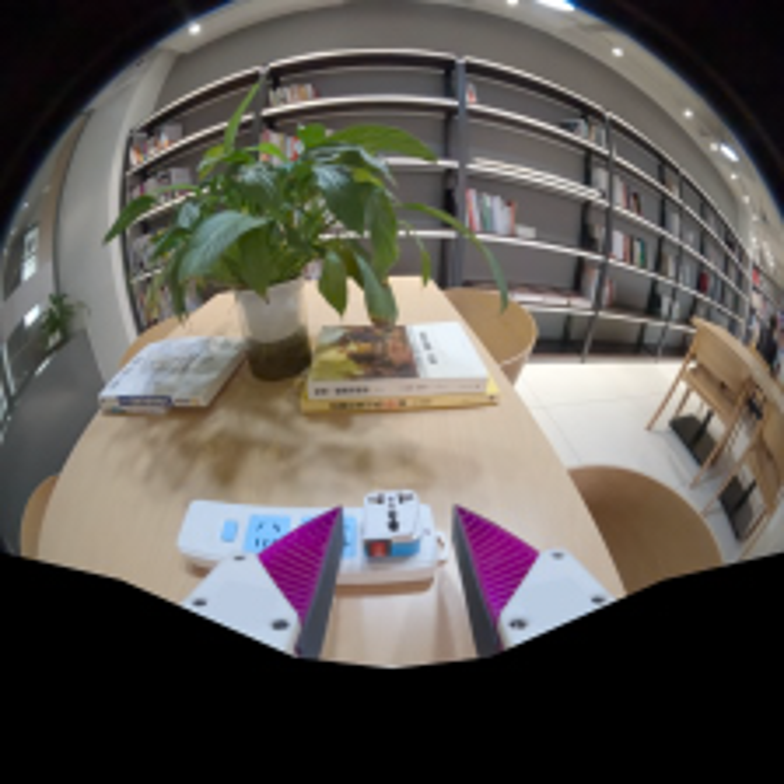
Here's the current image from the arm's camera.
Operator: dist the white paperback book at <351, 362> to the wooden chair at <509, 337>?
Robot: 51.8cm.
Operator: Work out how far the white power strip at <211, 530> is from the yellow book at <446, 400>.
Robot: 27.4cm.
